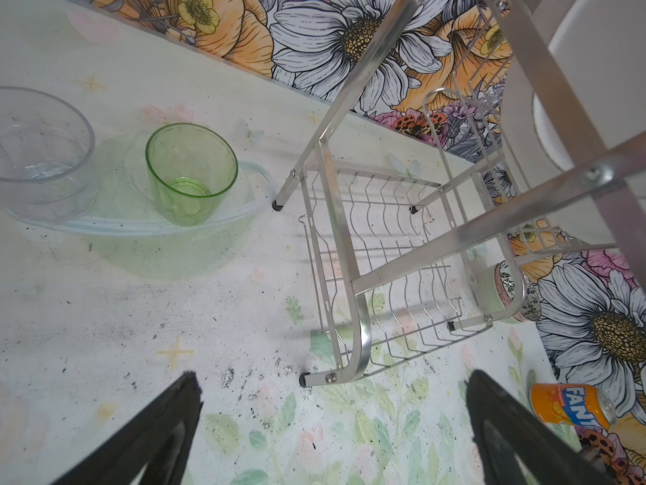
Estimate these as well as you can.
1. How far do you reckon the surface at x=140, y=92 is from the surface at x=505, y=330?
~78 centimetres
2. How far would I have to move to get from the surface at x=26, y=310 to the surface at x=32, y=82 in a straight line?
~24 centimetres
3. What's the 3D distance the surface at x=320, y=19 to the surface at x=482, y=366?
~65 centimetres
4. which of the surface at x=312, y=296 and the surface at x=505, y=330 does the camera see from farther away
the surface at x=505, y=330
5. Can you see whether the surface at x=320, y=19 or the surface at x=32, y=82 is farther from the camera?
the surface at x=320, y=19
